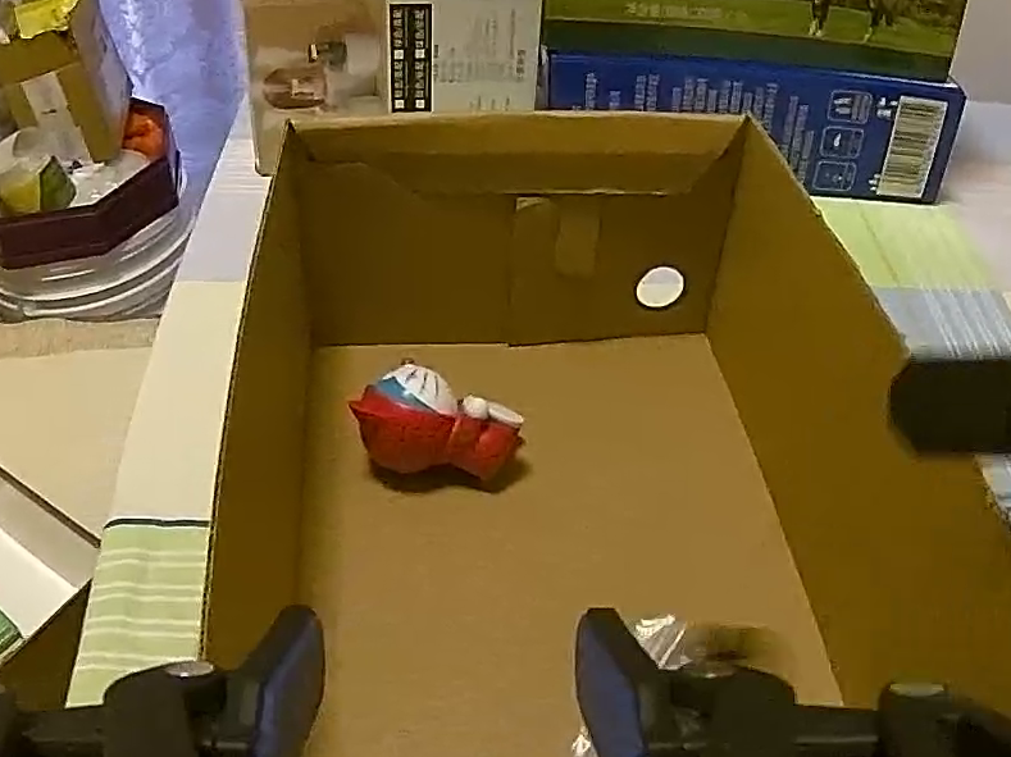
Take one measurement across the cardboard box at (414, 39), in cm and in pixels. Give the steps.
Real size ≈ 17.7 cm
Opposite edges: (247, 53), (539, 30)
Apparent size = √((539 − 247)² + (53 − 30)²) = 293 px
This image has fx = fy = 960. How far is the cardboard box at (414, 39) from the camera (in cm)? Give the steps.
Depth = focal length × real size / apparent size = 960 × 17.7 / 293 = 58.0 cm
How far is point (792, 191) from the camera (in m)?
0.37
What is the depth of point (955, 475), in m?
0.26
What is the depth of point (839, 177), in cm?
59.5
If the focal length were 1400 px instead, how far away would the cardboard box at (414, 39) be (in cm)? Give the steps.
Depth = focal length × real size / apparent size = 1400 × 17.7 / 293 = 84.6 cm
